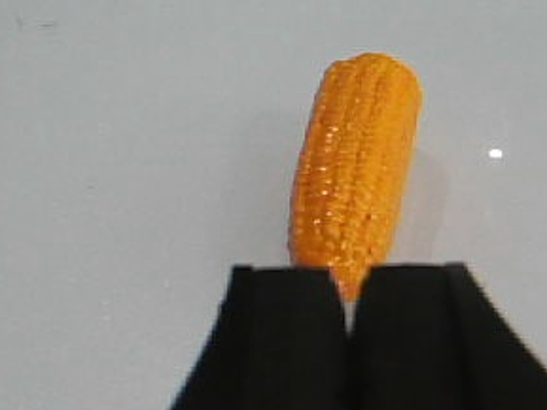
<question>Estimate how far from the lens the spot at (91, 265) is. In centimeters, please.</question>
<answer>38.4</answer>
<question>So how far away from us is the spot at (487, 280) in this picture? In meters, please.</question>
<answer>0.354</answer>
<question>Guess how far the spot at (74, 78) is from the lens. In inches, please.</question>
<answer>19.9</answer>
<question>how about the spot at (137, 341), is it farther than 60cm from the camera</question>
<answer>no</answer>
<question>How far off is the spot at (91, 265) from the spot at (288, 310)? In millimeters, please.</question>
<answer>290</answer>
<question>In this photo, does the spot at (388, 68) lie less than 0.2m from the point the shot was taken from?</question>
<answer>no</answer>
